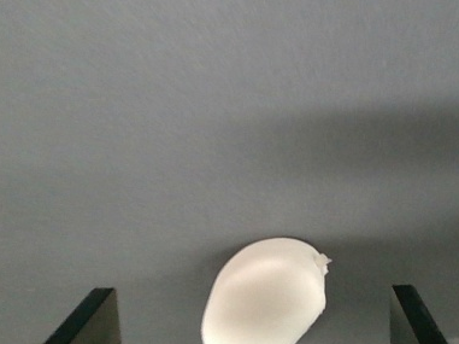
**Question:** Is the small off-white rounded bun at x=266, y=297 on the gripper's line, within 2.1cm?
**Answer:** yep

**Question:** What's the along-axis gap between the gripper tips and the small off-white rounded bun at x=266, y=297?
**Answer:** roughly 4cm

